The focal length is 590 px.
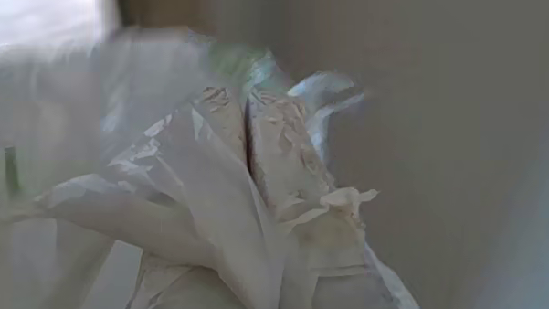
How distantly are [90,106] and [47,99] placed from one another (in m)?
0.020

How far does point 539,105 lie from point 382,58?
0.474 ft

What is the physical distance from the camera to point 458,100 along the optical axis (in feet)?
1.156

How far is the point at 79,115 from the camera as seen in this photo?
0.254 m

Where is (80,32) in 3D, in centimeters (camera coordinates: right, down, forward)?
(-41.4, -26.0, 119.9)

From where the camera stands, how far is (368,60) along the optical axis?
439 mm

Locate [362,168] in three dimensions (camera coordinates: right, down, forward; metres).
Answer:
(0.071, 0.012, 0.508)

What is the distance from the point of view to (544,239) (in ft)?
1.036

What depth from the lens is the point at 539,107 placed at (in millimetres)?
292

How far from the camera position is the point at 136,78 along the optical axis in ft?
0.905

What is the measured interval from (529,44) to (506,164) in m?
0.069

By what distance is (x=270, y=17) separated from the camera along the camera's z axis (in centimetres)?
61.1

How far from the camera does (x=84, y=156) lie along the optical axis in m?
0.244

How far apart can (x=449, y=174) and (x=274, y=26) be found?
288 mm

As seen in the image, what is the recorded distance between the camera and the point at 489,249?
1.196ft

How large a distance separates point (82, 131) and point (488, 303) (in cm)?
27.2

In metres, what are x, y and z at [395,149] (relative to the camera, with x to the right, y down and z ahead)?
(0.085, -0.004, 0.443)
